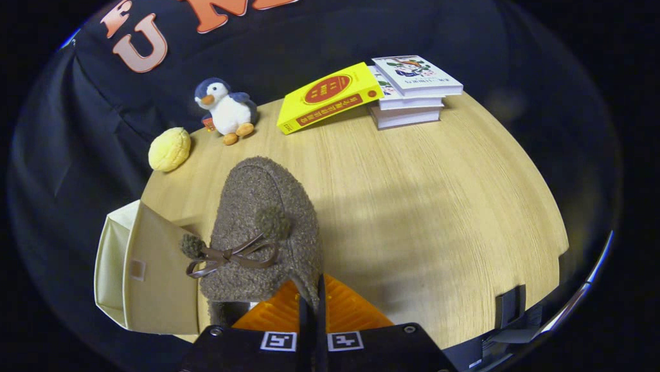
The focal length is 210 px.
### i need the depth for the open cream storage box at (142, 272)
A rough figure will do.
19 centimeters

### distance from camera to the yellow book at (327, 96)? A rough figure will do.
44 centimeters

### What's the depth of the penguin plush at (226, 110) in this frame? A rough figure will do.
49 centimeters

